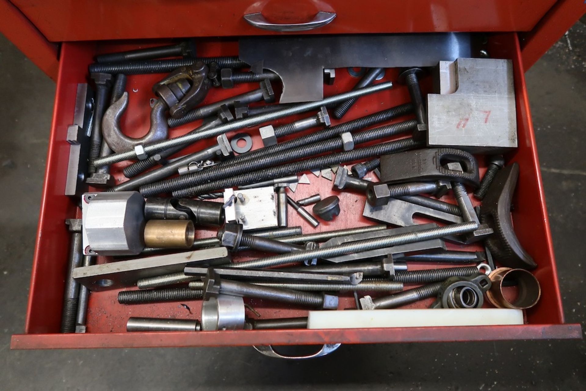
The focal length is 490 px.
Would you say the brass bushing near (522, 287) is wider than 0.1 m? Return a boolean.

false

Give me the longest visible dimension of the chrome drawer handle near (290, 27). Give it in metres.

0.095

